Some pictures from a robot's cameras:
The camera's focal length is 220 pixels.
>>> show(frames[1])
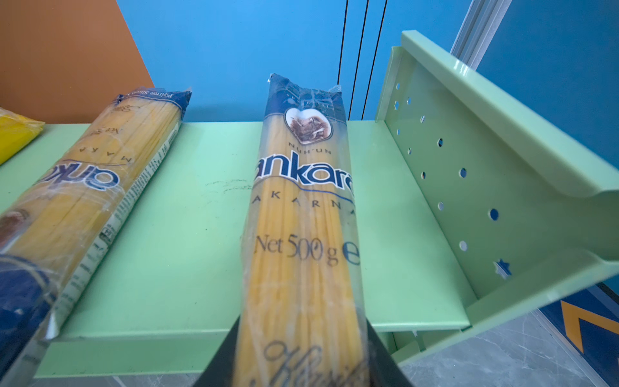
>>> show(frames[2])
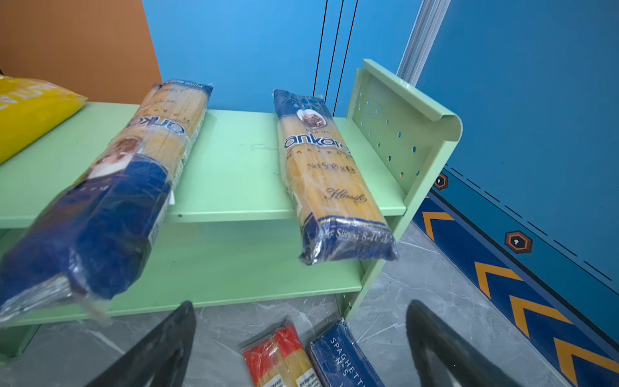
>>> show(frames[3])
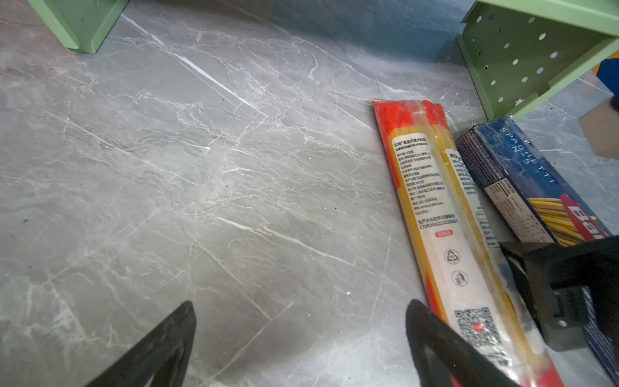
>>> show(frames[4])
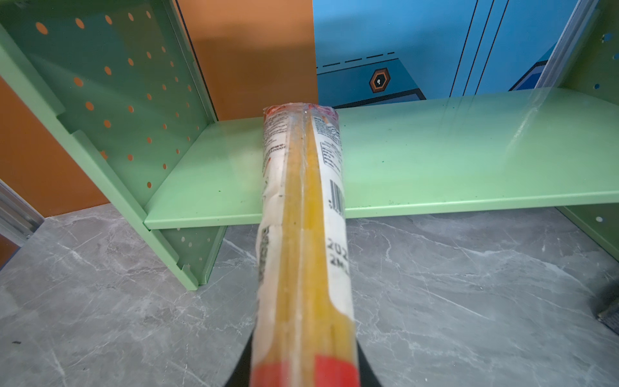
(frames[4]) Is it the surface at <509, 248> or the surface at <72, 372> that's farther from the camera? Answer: surface at <509, 248>
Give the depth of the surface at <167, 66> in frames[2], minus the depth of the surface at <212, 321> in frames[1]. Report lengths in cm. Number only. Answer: 27.5
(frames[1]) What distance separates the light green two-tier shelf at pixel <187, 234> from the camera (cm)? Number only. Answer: 15.2
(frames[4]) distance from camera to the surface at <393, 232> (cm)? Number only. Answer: 30.7
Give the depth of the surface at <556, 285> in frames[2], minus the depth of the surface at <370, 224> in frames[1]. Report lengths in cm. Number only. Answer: 24.8
